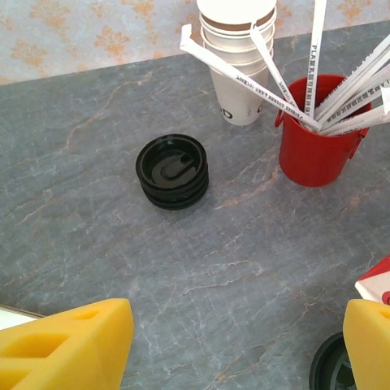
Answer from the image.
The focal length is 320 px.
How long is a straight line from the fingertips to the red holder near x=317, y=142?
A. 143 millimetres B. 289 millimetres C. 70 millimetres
B. 289 millimetres

